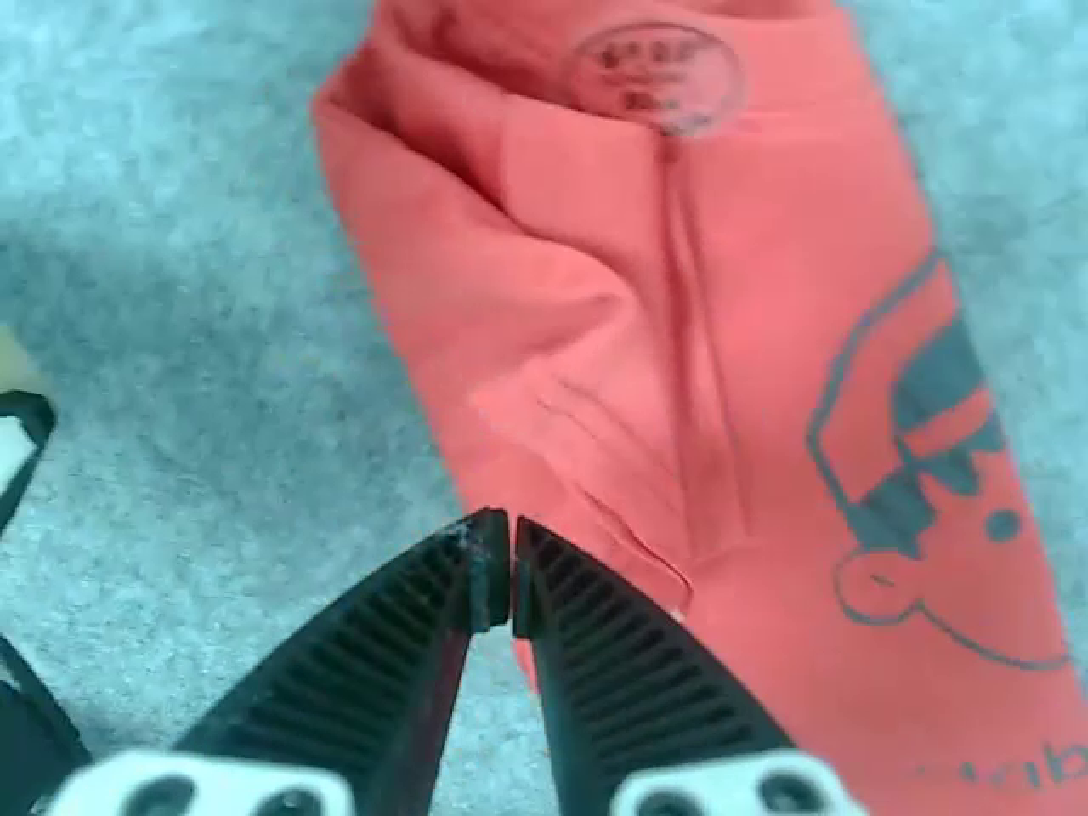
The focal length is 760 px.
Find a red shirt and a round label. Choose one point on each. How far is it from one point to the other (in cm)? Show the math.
Red shirt: at (680, 340), depth ≈ 17.8 cm
Round label: at (655, 72), depth ≈ 16.1 cm
Difference across the image ≈ 5.5 cm
Depth difference = 17.8 − 16.1 = 1.7 cm
Distance = √(difference across the image² + depth difference²) = √(5.5² + 1.7²) = 5.8 cm
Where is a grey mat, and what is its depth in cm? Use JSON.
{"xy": [172, 255], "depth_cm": 18.0}
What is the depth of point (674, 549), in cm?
19.6
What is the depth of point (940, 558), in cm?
21.2
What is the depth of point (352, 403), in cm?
19.6
